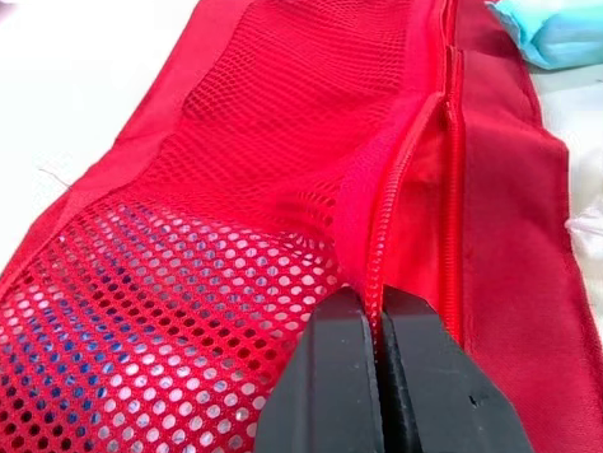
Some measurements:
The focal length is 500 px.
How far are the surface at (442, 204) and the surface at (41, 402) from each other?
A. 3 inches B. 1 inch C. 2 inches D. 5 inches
D
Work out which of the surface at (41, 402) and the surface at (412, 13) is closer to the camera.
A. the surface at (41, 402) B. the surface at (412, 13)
A
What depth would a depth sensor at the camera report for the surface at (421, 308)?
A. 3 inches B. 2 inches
A
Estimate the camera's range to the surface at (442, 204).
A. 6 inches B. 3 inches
A
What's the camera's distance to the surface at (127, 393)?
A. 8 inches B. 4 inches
B
